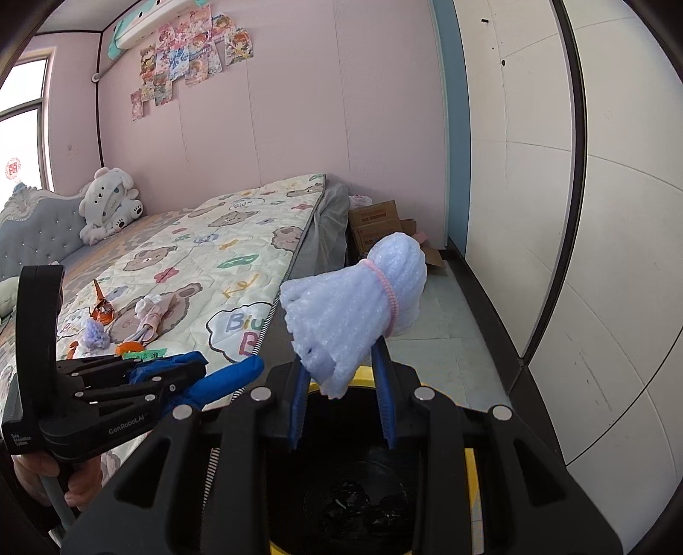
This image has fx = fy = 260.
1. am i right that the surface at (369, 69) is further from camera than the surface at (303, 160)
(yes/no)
No.
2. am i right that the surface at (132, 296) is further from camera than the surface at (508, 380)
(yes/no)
No.
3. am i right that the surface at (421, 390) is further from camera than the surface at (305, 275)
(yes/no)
No.
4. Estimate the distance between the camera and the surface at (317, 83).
Approximately 1.263 m.
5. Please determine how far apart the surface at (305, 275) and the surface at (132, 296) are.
Approximately 0.458 m.
